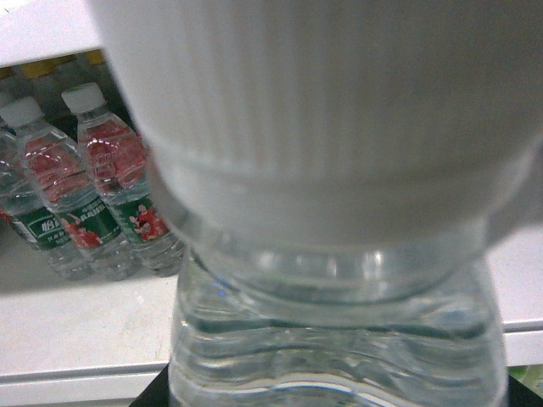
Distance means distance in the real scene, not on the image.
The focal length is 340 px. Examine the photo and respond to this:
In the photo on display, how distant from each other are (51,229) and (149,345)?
0.183 m

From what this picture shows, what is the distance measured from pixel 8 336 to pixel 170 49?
0.386m

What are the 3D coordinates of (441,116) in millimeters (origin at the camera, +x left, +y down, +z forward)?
(-95, -55, 196)

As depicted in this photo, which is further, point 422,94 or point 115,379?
point 115,379

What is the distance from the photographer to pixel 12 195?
35.9 centimetres

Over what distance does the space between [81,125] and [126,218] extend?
0.325 ft

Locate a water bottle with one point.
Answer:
(339, 339)

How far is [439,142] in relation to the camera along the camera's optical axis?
0.205m

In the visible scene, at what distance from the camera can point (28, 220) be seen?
37.4 cm

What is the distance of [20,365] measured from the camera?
351 mm

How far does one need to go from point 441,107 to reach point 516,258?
23.2 centimetres

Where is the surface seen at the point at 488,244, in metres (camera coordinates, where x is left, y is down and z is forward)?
(-0.205, 0.032, 0.327)

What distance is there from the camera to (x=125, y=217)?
350 millimetres

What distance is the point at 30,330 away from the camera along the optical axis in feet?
1.271

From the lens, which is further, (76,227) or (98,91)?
(76,227)

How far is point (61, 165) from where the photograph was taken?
1.088 feet

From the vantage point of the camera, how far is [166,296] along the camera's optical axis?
0.388 metres

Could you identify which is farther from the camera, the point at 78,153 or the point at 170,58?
the point at 78,153
